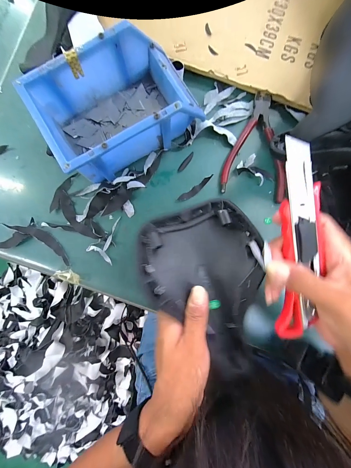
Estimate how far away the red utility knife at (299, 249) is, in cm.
17.7
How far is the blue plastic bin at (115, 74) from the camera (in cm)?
25.7
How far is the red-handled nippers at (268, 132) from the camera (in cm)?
28.6
